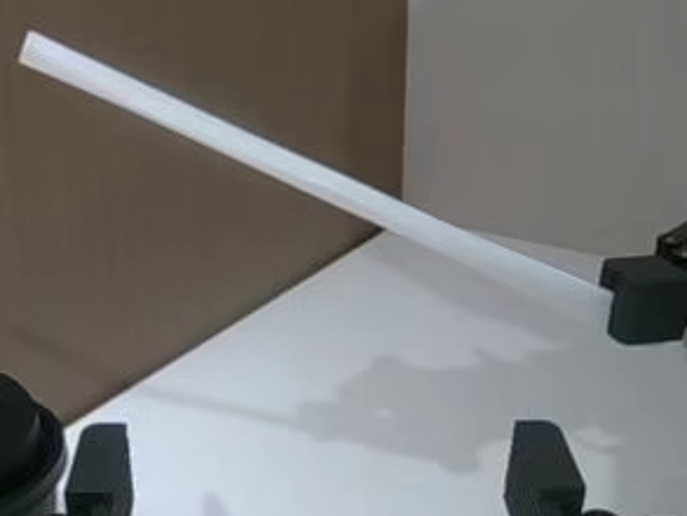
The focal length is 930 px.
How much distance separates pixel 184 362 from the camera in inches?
23.75

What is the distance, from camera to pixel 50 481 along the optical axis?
0.331m

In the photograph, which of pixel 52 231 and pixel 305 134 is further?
pixel 305 134

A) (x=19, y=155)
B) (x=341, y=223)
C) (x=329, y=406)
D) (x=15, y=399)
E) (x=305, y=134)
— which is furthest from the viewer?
(x=341, y=223)

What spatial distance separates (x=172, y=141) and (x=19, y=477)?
28.0 cm

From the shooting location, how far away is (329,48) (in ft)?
2.233

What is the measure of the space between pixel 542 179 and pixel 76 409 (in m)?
0.423

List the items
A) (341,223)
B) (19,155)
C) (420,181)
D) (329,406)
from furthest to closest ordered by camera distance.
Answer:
(420,181) → (341,223) → (329,406) → (19,155)

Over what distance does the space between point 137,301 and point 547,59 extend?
36.8cm

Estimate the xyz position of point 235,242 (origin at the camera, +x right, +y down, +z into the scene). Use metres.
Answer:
(-0.076, -0.010, 0.640)

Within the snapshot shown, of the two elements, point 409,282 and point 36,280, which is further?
point 409,282

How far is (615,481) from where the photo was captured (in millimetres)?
500

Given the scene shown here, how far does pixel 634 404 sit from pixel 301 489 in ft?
0.728

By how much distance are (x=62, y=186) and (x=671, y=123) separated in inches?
17.34

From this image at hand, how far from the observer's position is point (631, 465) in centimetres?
51.5

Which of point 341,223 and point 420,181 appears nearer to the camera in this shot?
point 341,223

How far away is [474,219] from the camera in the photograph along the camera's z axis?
2.695 ft

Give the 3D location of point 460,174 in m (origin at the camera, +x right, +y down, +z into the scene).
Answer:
(0.101, -0.072, 0.812)

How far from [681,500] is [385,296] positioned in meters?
0.282

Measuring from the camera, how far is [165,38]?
1.747 ft

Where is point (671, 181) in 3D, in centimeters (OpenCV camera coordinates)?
(24.4, -5.7, 70.5)

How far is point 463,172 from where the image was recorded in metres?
0.809

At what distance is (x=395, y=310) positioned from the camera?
68.9 centimetres
